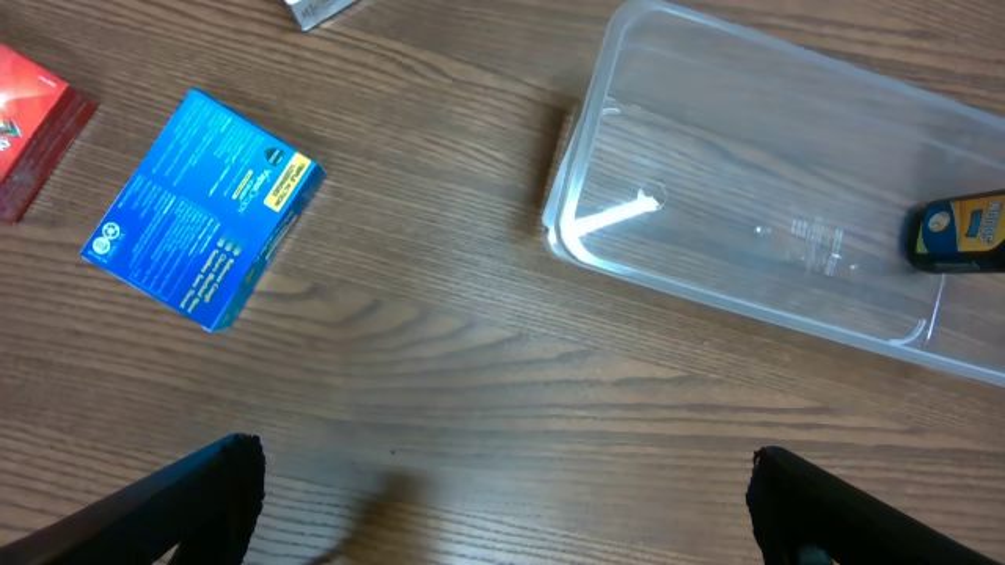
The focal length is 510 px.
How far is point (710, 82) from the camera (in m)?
0.347
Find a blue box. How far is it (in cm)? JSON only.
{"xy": [203, 206], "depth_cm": 28.0}
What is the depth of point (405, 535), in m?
0.320
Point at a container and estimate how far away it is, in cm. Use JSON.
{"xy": [583, 190], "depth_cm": 33.6}
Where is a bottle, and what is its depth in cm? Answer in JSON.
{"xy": [960, 233], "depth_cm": 32.5}
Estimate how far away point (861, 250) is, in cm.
36.1
